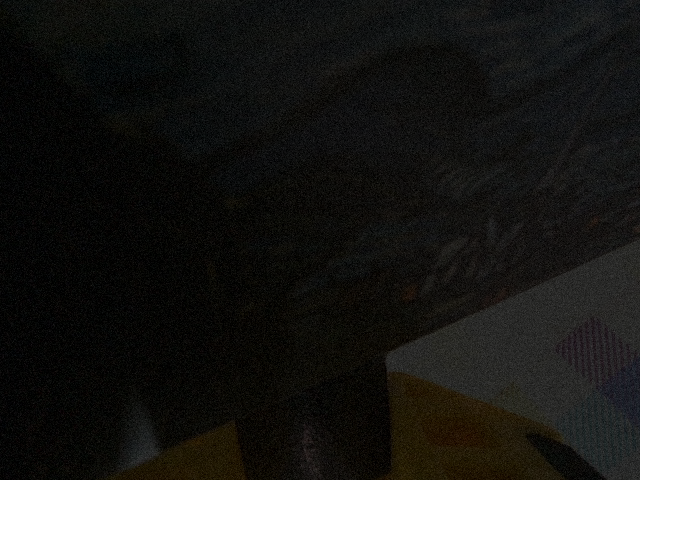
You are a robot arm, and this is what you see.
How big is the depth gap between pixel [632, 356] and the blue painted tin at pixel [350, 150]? approx. 57.4 centimeters
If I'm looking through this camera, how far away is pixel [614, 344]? approx. 62.5 centimeters
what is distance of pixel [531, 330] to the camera approx. 45.5 centimeters
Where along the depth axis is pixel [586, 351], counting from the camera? approx. 64.3 centimeters
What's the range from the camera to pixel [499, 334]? approx. 38.7 centimeters
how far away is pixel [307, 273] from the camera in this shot approx. 4.0 centimeters
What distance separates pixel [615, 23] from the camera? approx. 3.7 centimeters
